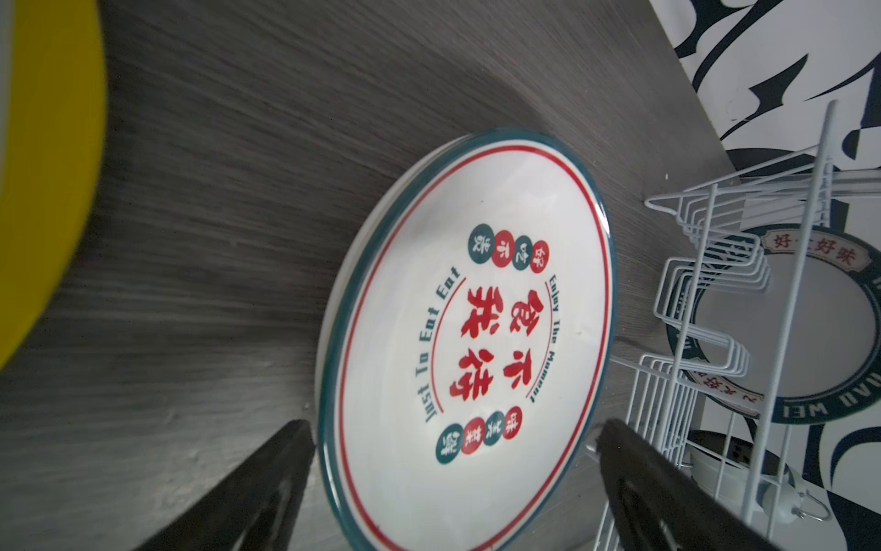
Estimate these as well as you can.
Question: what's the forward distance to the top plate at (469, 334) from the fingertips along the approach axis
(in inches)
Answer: 2.5 in

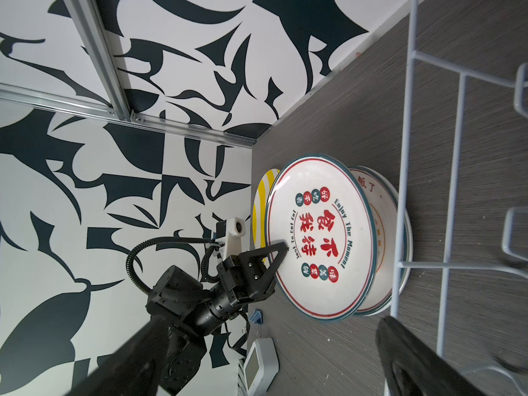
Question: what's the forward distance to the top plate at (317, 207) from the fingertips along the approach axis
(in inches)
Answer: 7.7 in

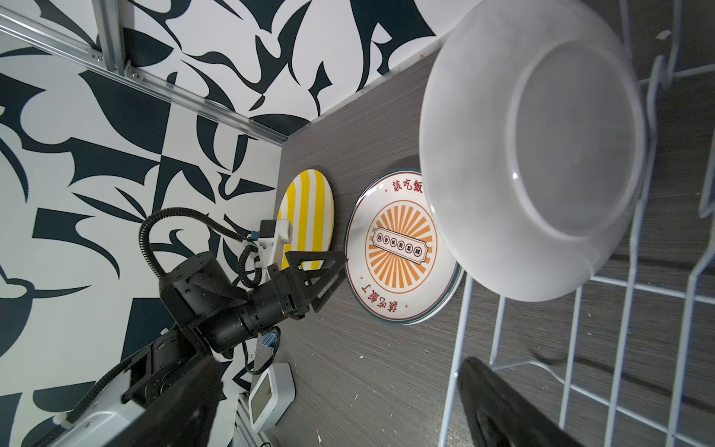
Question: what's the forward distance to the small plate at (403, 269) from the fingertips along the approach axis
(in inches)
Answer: 9.1 in

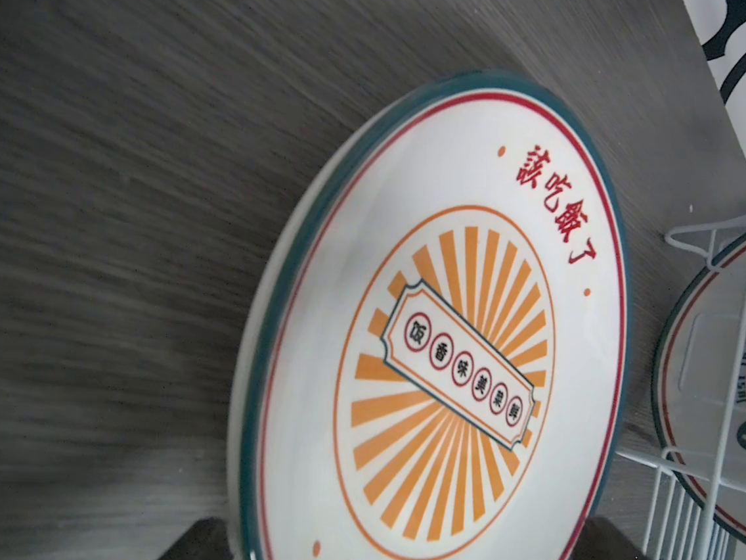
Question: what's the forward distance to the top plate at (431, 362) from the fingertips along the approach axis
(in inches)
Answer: 2.6 in

